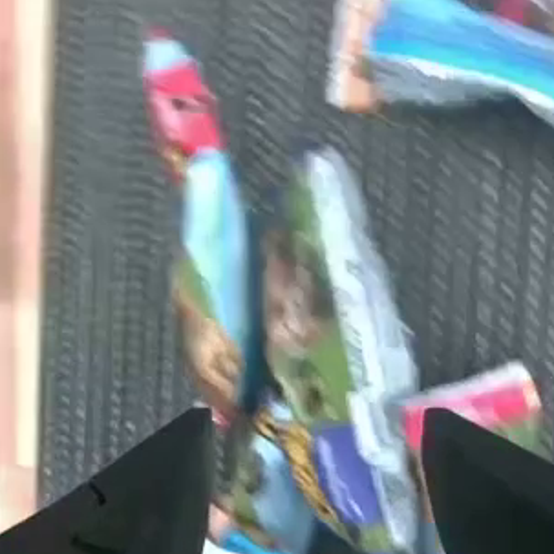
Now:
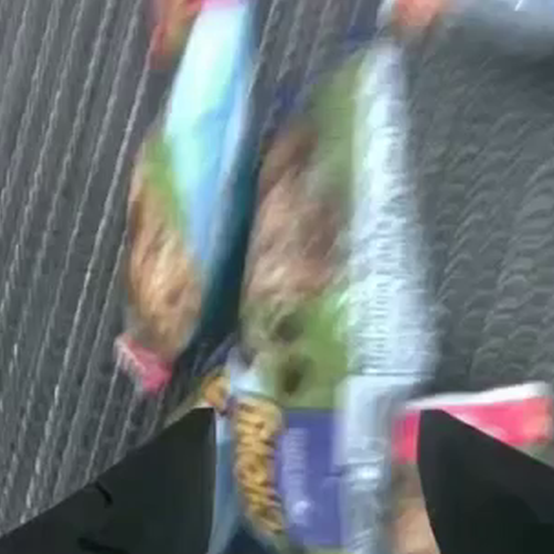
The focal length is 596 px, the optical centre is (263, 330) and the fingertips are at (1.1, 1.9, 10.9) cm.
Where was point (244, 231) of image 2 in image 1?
[258, 304]
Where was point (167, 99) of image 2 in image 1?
[182, 223]
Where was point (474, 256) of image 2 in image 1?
[444, 276]
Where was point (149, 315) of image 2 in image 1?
[206, 380]
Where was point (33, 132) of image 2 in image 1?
[108, 268]
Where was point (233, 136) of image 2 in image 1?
[234, 240]
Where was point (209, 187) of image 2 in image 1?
[225, 281]
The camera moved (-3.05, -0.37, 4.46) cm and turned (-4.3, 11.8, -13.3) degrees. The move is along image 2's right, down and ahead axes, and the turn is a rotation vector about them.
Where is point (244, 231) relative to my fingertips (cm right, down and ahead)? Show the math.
Match in image 1: (258, 304)
Lens distortion: small
Corrected for the turn = (258, 304) rotated by (4.3, -11.8, 13.3) degrees = (146, 243)
Disparity in x = 146 − 244 = -98 px
Pixels from centre = 146 − 263 = -117 px
Depth = (focal length × move right − pixels from centre × move ahead) / disparity = (596 × (-3.05) − (-117) × 4.46) / (-98) = (-1817.8 − (-521.82)) / (-98) = -1295.98 / (-98) = 13.2 cm
Right of the camera = (x − centre x) × depth / focal length = (244 − 263) × 13.2 / 596 = -0.4 cm
Down from the camera = (y − centre y) × depth / focal length = (231 − 330) × 13.2 / 596 = -2.2 cm
Offset = (right, down, depth) − fingertips = (-0.4, -2.2, 13.2) − (1.1, 1.9, 10.9) = (-1.5, -4.1, 2.3) cm
If I closed now, would that point be between the fingertips? no
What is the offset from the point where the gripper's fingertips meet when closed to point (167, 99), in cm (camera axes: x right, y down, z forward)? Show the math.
Match in image 1: (182, 223)
Lens distortion: small
Corrected for the turn = (182, 223) rotated by (4.3, -11.8, 13.3) degrees = (85, 138)
Disparity in x = 85 − 167 = -82 px
Pixels from centre = 85 − 263 = -178 px
Depth = (focal length × move right − pixels from centre × move ahead) / disparity = (596 × (-3.05) − (-178) × 4.46) / (-82) = (-1817.8 − (-793.88)) / (-82) = -1023.92 / (-82) = 12.5 cm
Right of the camera = (x − centre x) × depth / focal length = (167 − 263) × 12.5 / 596 = -2.0 cm
Down from the camera = (y − centre y) × depth / focal length = (99 − 330) × 12.5 / 596 = -4.8 cm
Offset = (right, down, depth) − fingertips = (-2.0, -4.8, 12.5) − (1.1, 1.9, 10.9) = (-3.1, -6.7, 1.6) cm
If I closed now, would that point be between the fingertips? no
